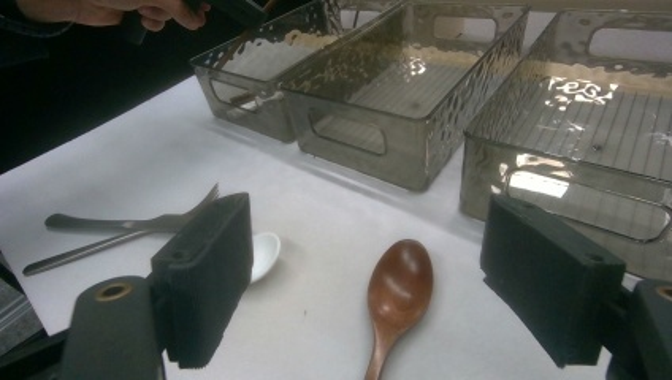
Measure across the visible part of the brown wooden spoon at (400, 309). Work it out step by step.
Actual span: about 3.6 cm
Endpoints: (369, 308), (426, 310)
Apparent span = sqrt((426 - 369)^2 + (310 - 308)^2) = 57 px
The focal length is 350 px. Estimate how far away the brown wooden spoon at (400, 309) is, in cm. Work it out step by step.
Distance from the camera = focal length * actual span / apparent span = 350 * 3.6 / 57 = 22.1 cm
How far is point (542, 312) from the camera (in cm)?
7.6
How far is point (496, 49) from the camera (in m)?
0.33
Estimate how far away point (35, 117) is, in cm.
51.2
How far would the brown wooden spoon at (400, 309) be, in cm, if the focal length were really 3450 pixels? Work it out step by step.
Distance from the camera = focal length * actual span / apparent span = 3450 * 3.6 / 57 = 217.9 cm
